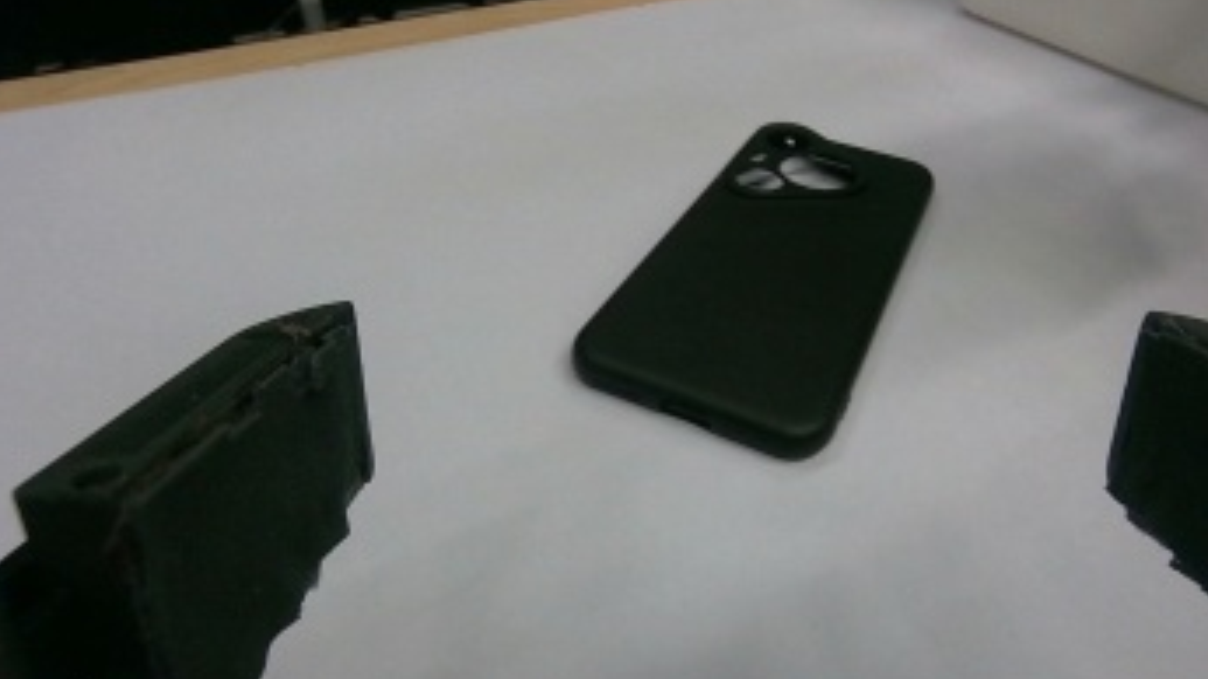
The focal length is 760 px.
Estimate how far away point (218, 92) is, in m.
0.348
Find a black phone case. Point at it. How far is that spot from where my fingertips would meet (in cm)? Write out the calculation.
Where the fingertips would meet: pixel (738, 352), depth ≈ 11.2 cm
Black phone case: pixel (726, 334), depth ≈ 21.8 cm
Forward = object depth − fingertip depth = 21.8 − 11.2 = 10.6 cm
Right of the fingertips ≈ 0.7 cm
Down from the fingertips ≈ 0.1 cm
Total distance = √(forward² + right² + down²) = √(10.6² + 0.7² + 0.1²) = 10.6 cm
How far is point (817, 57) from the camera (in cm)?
40.8
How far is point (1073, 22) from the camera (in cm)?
41.1
